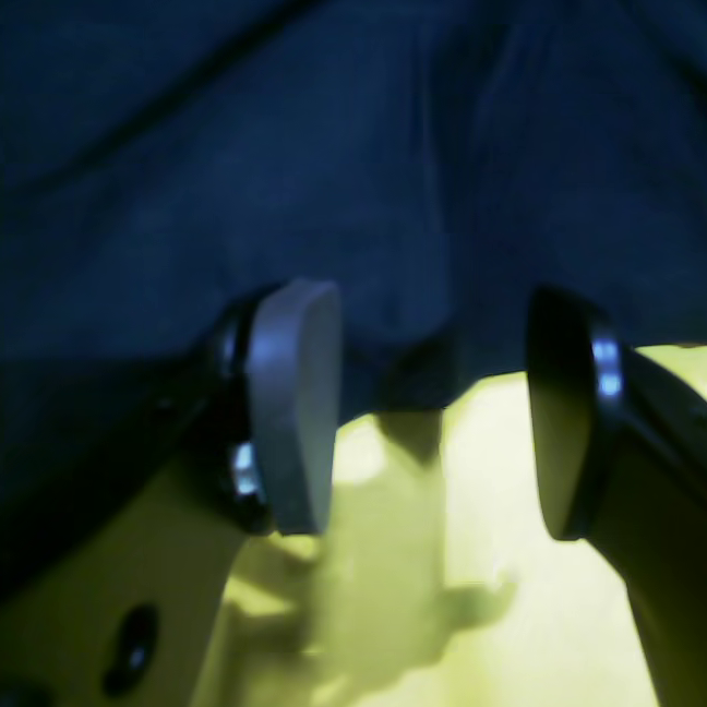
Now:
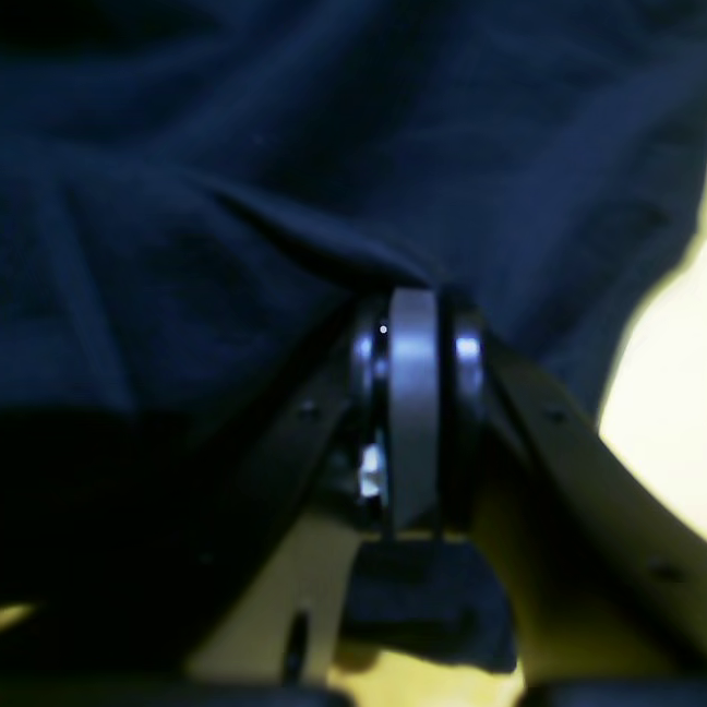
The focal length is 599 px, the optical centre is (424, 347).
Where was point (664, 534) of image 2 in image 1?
on the gripper
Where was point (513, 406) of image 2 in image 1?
on the gripper
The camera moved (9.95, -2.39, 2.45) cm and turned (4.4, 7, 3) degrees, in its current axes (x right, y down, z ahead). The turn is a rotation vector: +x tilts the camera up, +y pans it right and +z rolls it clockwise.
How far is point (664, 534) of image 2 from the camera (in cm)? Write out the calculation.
Match in image 1: it moves with the camera, so can't triangulate
Depth ≈ 6.1 cm
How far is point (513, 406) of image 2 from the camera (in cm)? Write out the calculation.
Match in image 1: it moves with the camera, so can't triangulate
Depth ≈ 8.6 cm
